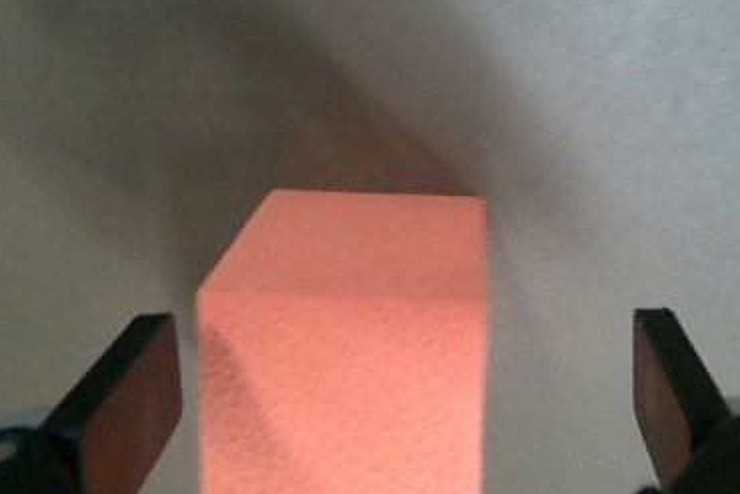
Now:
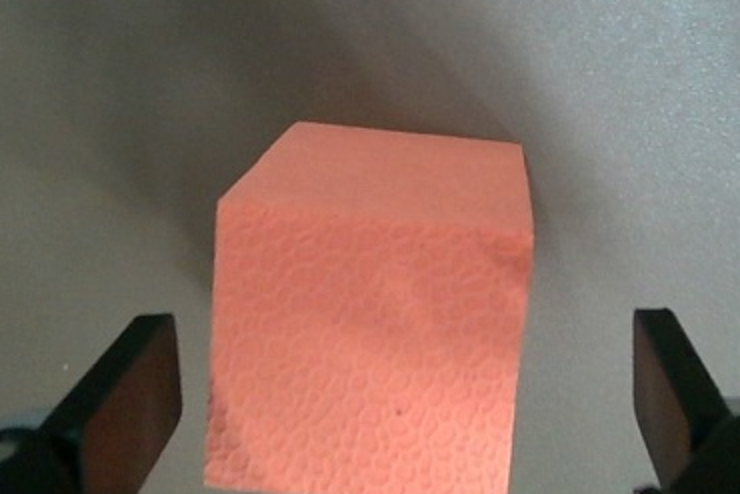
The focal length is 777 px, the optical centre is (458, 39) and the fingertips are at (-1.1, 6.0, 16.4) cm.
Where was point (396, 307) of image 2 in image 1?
[365, 377]
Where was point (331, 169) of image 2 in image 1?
[304, 244]
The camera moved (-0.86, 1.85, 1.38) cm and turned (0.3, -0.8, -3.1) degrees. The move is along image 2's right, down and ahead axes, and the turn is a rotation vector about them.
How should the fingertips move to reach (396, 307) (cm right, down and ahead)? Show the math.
Match in image 1: (365, 377)
Lens distortion: small
Corrected for the turn = (365, 377) rotated by (-0.3, 0.8, 3.1) degrees = (358, 376)
Shift in y = 376 - 307 = 69 px
Pixels from centre = 376 - 39 = 337 px
Depth = (focal length * move down - pixels from centre * move ahead) / shift = (777 * 1.85 - 337 * 1.38) / 69 = (1437.45 - 465.06) / 69 = 972.39 / 69 = 14.1 cm
Right of the camera = (x - centre x) * depth / focal length = (396 - 458) * 14.1 / 777 = -1.1 cm
Down from the camera = (y - centre y) * depth / focal length = (307 - 39) * 14.1 / 777 = 4.9 cm
From the fingertips = (right, down, depth) - fingertips = (-1.1, 4.9, 14.1) - (-1.1, 6.0, 16.4) = (0.0, -1.1, -2.3) cm
Would the fingertips close on that exact spot? maybe
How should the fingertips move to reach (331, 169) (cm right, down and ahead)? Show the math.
Match in image 1: (304, 244)
Lens distortion: small
Corrected for the turn = (304, 244) rotated by (-0.3, 0.8, 3.1) degrees = (304, 239)
Shift in y = 239 - 169 = 70 px
Pixels from centre = 239 - 39 = 200 px
Depth = (focal length * move down - pixels from centre * move ahead) / shift = (777 * 1.85 - 200 * 1.38) / 70 = (1437.45 - 276) / 70 = 1161.45 / 70 = 16.6 cm
Right of the camera = (x - centre x) * depth / focal length = (331 - 458) * 16.6 / 777 = -2.7 cm
Down from the camera = (y - centre y) * depth / focal length = (169 - 39) * 16.6 / 777 = 2.8 cm
From the fingertips = (right, down, depth) - fingertips = (-2.7, 2.8, 16.6) - (-1.1, 6.0, 16.4) = (-1.6, -3.2, 0.2) cm
Would the fingertips close on that exact spot? no
